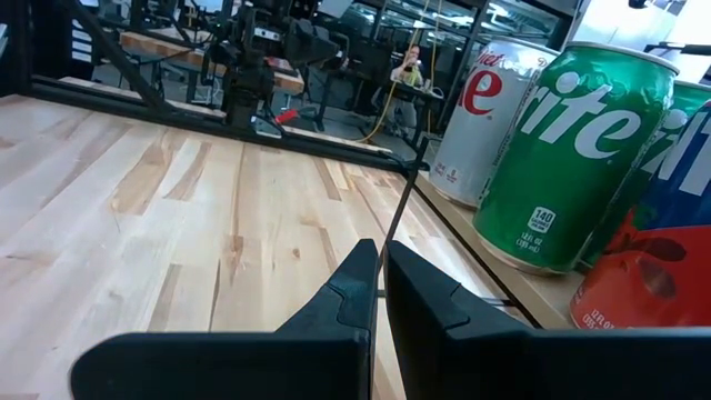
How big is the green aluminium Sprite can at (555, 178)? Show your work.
True size ≈ 12.4 cm
Endpoints: (510, 263), (626, 49)
Size in the image = √((626 − 510)² + (263 − 49)²) = 243 px
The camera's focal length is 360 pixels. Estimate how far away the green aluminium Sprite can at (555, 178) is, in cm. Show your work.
Distance from the camera = focal length × true size / size in the image = 360 × 12.4 / 243 = 18.4 cm
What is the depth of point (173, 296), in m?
0.289
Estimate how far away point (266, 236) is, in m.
0.400
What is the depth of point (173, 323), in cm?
26.6
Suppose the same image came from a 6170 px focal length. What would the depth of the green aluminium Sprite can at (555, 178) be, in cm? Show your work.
Distance from the camera = focal length × true size / size in the image = 6170 × 12.4 / 243 = 314.8 cm
